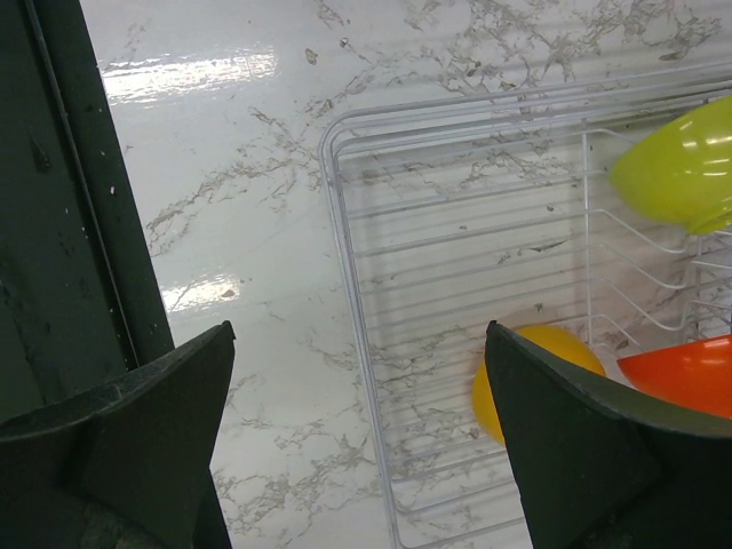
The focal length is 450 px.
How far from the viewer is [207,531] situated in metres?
0.378

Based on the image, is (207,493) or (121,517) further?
(207,493)

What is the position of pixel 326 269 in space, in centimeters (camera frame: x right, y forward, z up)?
(-2.9, 34.6, 0.5)

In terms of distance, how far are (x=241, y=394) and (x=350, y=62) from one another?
10.39 inches

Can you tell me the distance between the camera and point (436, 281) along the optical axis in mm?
366

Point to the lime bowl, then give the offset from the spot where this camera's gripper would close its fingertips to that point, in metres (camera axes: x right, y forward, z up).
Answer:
[675, 172], offset (0.199, 0.130, 0.086)

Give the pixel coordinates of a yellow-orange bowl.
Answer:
[546, 341]

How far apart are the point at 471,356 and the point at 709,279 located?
0.247m

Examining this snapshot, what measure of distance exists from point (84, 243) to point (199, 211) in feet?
0.268

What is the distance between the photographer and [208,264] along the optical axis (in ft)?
1.078

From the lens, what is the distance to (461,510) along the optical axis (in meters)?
0.419

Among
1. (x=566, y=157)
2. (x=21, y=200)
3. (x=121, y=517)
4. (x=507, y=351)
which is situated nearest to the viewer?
(x=121, y=517)

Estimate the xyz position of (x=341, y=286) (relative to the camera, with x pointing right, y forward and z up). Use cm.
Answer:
(-1.8, 35.2, -0.9)

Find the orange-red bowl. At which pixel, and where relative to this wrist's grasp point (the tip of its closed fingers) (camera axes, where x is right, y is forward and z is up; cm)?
(682, 372), offset (22.1, 15.5, -4.6)

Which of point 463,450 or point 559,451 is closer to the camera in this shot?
point 559,451

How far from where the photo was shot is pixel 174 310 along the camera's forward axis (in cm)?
33.1

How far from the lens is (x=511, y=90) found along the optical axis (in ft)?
1.134

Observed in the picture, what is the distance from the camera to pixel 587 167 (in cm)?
37.2

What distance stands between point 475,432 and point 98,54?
0.413 meters

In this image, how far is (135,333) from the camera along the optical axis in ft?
1.091
